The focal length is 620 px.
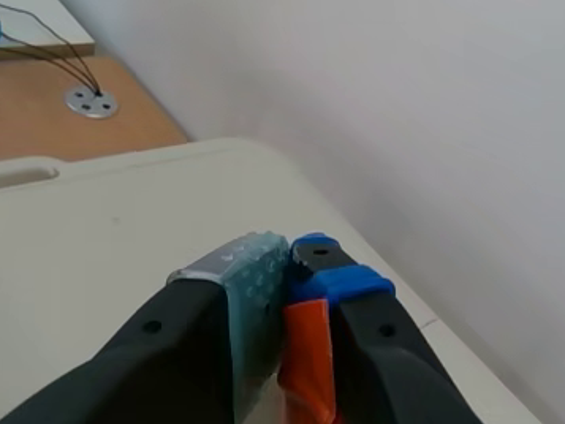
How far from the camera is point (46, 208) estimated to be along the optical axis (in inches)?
19.30

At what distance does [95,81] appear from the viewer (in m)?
1.01

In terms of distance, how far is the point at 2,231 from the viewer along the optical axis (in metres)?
0.46

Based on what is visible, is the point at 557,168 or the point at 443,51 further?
the point at 443,51

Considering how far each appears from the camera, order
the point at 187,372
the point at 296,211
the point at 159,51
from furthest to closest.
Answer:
the point at 159,51 > the point at 296,211 > the point at 187,372

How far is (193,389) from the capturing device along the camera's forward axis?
0.308 ft

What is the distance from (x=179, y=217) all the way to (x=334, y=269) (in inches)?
16.81

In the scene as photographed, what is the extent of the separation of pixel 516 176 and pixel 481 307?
0.15 meters

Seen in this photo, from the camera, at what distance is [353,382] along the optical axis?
0.09 meters

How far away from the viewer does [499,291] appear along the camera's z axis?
2.089 feet

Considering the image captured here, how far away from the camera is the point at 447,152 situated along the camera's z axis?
2.119 feet

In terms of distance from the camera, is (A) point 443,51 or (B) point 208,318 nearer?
(B) point 208,318

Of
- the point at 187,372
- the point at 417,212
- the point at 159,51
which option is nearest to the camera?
the point at 187,372

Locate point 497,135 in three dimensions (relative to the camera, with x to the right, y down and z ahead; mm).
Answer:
(212, -76, 598)

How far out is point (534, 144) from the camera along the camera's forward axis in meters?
0.57

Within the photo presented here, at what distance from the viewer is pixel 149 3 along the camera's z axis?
0.98 meters

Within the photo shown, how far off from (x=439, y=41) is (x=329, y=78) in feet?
0.52

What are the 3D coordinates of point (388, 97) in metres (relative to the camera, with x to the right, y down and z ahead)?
(0.118, -0.127, 0.686)

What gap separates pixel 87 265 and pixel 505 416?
1.120 feet

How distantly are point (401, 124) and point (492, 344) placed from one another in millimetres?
263

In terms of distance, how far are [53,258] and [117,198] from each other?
82 mm

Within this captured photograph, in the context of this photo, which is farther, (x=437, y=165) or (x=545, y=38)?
(x=437, y=165)

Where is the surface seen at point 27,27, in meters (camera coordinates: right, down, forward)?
(-0.400, -0.291, 1.037)
